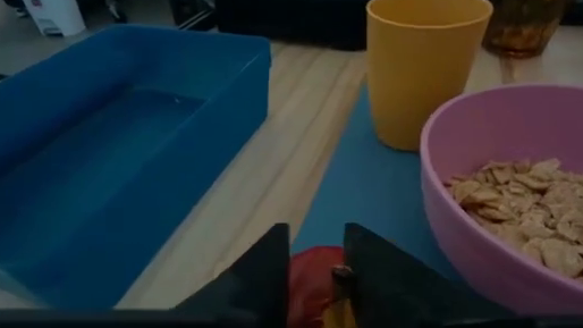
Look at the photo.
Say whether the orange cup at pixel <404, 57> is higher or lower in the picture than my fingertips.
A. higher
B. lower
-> A
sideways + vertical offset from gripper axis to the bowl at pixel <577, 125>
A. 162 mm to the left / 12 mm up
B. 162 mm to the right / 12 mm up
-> B
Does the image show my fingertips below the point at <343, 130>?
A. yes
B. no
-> A
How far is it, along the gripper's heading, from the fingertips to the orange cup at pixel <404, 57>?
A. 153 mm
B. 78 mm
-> A
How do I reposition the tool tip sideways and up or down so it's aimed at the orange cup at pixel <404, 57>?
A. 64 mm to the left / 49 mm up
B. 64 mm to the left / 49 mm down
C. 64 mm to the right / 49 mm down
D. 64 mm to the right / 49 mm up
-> D
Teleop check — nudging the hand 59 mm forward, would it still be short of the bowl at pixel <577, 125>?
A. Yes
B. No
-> A
